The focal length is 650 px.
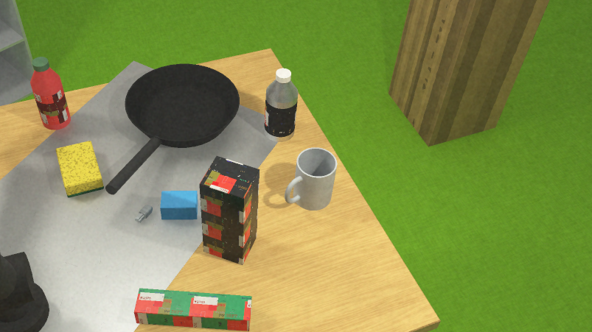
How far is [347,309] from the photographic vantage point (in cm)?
112.2

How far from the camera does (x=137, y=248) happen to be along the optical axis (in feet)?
3.85

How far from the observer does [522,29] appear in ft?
7.67

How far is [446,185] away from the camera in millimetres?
2521

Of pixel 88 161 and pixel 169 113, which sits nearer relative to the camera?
pixel 88 161

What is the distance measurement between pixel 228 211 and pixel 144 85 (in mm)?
489

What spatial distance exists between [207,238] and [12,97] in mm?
1864

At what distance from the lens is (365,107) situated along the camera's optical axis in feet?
9.13

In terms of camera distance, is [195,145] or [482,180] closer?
[195,145]

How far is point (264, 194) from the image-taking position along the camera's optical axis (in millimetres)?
1277

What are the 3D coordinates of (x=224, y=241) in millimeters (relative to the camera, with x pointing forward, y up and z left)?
(1129, -131, 124)

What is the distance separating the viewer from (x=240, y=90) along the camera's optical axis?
147.4 centimetres

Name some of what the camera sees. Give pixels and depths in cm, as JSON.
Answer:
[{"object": "box", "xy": [229, 209], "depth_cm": 105.6}, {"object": "pan", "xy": [177, 110], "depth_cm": 140.9}, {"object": "bottle", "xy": [281, 107], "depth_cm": 130.0}, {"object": "mug", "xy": [310, 186], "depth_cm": 120.7}]

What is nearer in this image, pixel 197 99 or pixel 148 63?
pixel 197 99

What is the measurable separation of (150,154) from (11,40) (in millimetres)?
1538

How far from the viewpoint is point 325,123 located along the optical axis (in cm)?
270.0

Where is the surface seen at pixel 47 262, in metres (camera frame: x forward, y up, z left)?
(1.141, -0.170, 0.437)

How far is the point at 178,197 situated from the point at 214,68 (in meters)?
0.42
